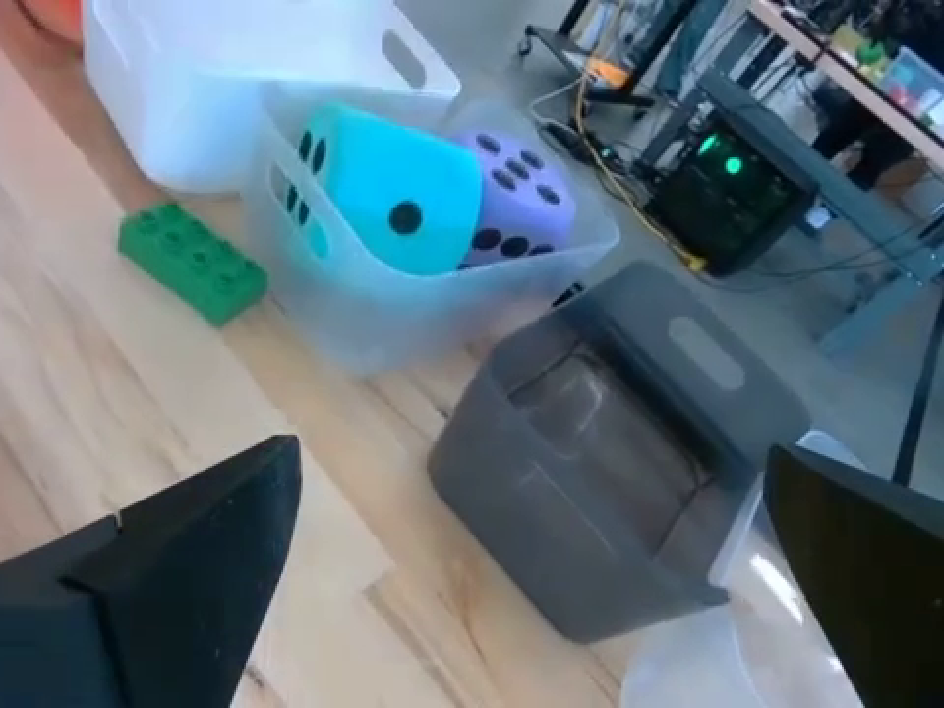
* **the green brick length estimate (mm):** 67
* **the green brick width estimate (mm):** 35
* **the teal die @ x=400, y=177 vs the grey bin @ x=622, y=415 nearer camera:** teal die
